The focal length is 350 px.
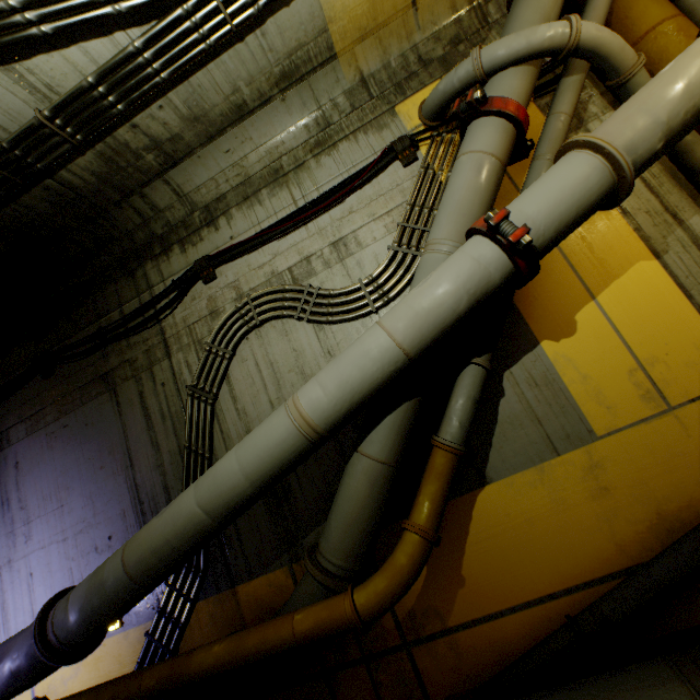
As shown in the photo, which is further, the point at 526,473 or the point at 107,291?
the point at 107,291

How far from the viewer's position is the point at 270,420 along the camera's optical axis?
2.93 metres

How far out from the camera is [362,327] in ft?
13.4

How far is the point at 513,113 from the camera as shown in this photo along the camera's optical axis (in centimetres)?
325

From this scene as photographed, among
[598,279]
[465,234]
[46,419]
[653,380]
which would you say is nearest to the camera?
[465,234]

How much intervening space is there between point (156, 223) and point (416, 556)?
214 inches

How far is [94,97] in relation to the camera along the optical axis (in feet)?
11.9

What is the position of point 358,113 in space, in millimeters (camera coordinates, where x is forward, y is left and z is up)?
(4629, -108, 3132)

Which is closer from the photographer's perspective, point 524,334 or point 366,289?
point 524,334

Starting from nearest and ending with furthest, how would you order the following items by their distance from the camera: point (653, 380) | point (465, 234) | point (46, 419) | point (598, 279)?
point (465, 234), point (653, 380), point (598, 279), point (46, 419)

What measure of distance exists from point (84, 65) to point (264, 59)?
1814 millimetres

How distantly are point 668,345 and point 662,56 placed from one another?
291 cm

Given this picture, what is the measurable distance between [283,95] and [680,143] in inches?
171

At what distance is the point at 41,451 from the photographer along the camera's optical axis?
16.7 ft

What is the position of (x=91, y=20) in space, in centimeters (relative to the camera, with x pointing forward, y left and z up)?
(309, 228, 291)

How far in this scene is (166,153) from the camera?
15.0 ft

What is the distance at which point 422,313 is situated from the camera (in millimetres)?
2684

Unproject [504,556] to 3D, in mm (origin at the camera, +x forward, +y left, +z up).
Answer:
(3305, -1461, -1947)

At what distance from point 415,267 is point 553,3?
2816 millimetres

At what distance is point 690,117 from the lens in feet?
8.21

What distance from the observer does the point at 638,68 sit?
3271mm

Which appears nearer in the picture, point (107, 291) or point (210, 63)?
point (210, 63)

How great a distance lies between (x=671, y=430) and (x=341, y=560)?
314 centimetres
